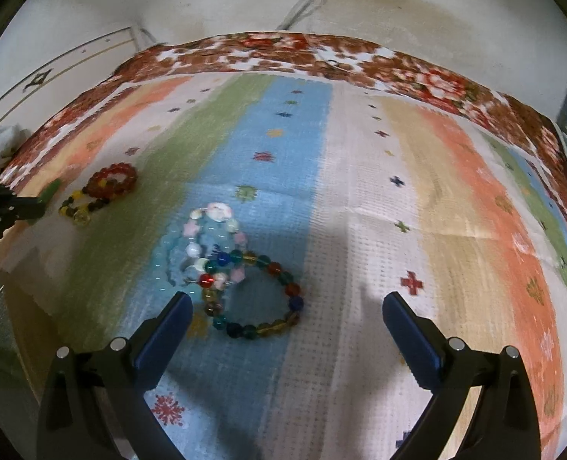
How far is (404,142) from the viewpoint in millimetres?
284

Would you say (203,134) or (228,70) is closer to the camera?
(203,134)

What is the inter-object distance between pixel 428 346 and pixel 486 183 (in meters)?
0.33

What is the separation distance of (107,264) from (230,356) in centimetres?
12.8

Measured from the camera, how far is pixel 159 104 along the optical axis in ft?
1.20

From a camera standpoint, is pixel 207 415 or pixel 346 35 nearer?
pixel 207 415

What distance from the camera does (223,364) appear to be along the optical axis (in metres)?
0.12

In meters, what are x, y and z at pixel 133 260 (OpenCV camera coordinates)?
(-0.120, 0.025, 0.157)

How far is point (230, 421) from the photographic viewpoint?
0.310 ft

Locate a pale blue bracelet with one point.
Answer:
[164,258]

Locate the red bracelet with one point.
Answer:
[113,182]

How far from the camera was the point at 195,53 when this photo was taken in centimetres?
62.4

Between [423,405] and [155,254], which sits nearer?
[423,405]

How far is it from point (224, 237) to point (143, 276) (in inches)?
2.82

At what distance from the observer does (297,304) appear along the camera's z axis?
0.460 feet

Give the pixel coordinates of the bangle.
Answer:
[49, 192]

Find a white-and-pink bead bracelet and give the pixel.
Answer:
(214,235)

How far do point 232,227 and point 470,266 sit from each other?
0.698ft

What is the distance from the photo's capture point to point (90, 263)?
0.496 ft

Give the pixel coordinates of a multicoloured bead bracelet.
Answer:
(259, 296)

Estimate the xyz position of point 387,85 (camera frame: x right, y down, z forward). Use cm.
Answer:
(28.5, -40.3, 50.6)

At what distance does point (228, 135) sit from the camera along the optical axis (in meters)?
0.27
